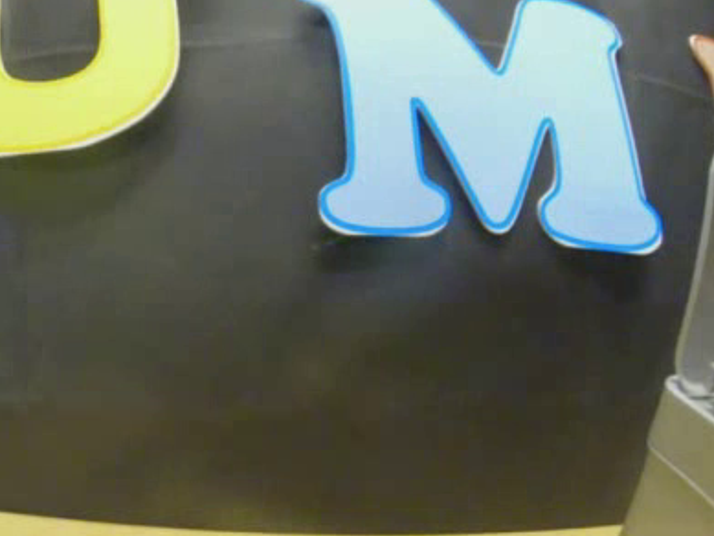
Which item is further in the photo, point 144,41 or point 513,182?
point 513,182

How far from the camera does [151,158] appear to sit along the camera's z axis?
526 mm

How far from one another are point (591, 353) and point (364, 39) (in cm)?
41.7

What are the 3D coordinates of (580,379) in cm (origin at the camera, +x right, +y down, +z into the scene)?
(26.0, 11.6, 62.0)

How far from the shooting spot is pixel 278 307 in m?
0.556

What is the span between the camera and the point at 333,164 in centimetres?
55.2

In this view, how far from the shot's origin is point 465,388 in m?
0.597

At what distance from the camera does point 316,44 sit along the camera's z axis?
542 millimetres

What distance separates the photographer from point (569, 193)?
588 mm

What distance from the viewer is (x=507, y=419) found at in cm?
61.2

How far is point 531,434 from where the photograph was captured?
62.1cm

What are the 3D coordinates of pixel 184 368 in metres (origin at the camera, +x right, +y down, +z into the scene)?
(-0.168, 0.111, 0.548)

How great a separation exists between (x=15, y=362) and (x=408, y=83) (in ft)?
1.689

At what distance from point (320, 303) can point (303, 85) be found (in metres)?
0.235

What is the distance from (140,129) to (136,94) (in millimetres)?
39

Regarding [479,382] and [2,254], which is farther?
[479,382]

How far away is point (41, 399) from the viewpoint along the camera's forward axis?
528mm

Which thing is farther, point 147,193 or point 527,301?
point 527,301

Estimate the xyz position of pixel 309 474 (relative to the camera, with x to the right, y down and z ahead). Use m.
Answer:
(-0.041, 0.241, 0.583)

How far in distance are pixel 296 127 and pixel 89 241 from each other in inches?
9.29

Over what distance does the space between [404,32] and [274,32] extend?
127 millimetres
